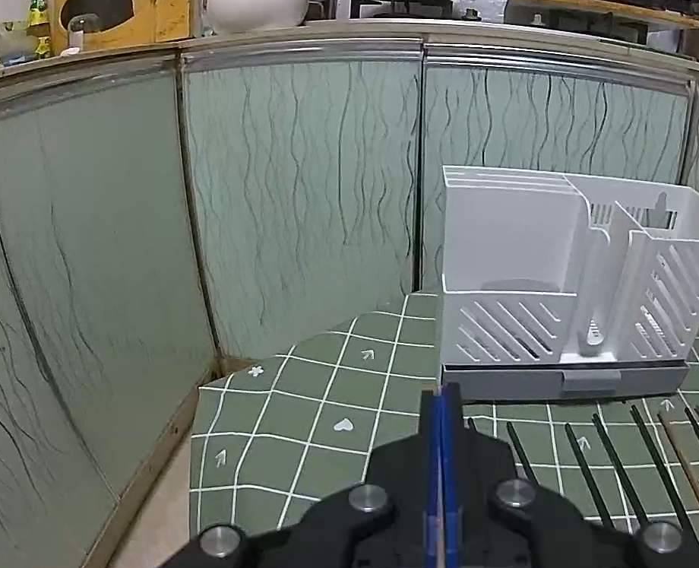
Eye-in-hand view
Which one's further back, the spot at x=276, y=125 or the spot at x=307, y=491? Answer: spot at x=276, y=125
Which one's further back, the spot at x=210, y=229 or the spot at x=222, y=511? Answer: spot at x=210, y=229
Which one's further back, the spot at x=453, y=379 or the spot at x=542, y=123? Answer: spot at x=542, y=123
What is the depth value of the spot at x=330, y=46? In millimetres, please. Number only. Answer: 692
